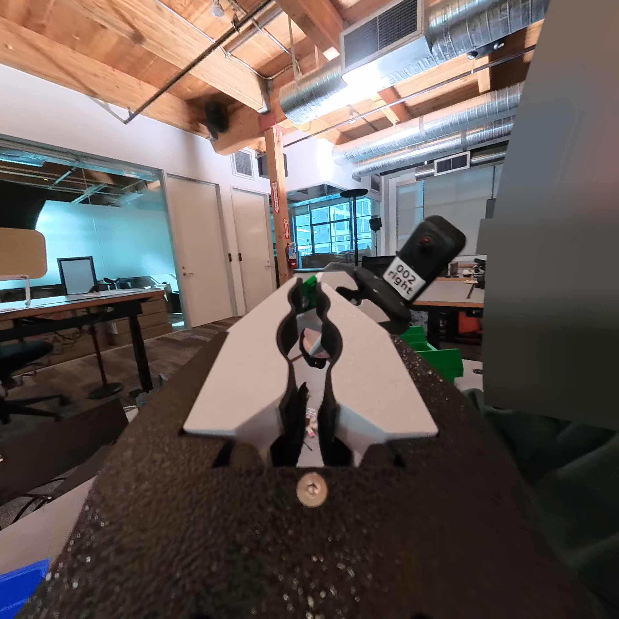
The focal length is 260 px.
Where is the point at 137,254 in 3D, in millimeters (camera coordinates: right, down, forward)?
(-2409, -771, 3644)

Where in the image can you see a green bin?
(432,356)

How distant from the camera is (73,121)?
2946mm

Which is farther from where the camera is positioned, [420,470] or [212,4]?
[212,4]

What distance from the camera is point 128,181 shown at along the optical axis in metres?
3.510

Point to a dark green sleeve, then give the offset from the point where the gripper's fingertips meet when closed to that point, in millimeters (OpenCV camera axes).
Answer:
(553, 469), offset (251, 180, 115)

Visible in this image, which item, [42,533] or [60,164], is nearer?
[42,533]

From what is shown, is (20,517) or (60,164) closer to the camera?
(20,517)

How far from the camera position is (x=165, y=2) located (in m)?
2.420

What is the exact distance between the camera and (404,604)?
0.038 meters

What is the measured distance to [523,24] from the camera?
6.317 ft

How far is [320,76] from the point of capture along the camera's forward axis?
99.76 inches

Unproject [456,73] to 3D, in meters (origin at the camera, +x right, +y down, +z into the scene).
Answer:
(2.088, -3.349, 3.693)

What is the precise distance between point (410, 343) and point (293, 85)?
3146 mm

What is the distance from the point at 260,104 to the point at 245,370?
174.01 inches

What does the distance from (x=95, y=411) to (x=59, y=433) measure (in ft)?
0.200

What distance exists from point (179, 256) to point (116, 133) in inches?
65.27

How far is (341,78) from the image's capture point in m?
2.446

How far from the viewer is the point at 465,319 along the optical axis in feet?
8.158
